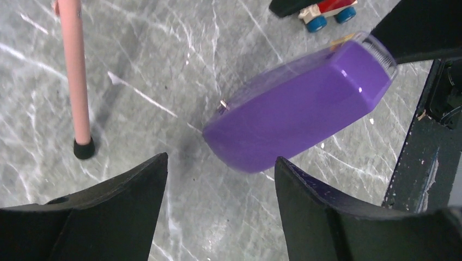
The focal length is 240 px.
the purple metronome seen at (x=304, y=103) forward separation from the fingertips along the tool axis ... 3.6cm
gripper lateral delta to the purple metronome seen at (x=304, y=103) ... 5.6cm to the right
